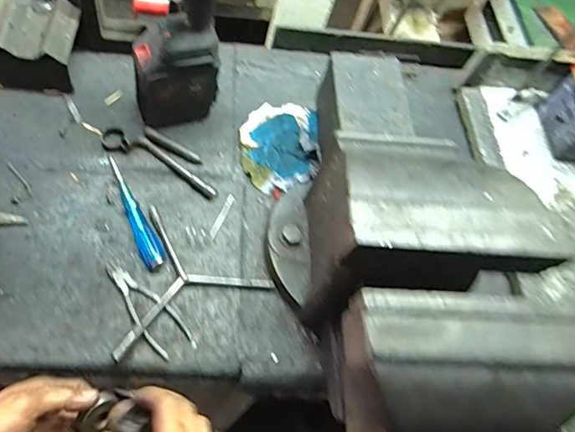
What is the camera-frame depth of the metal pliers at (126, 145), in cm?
72.0
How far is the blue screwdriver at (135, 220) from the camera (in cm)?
67.1
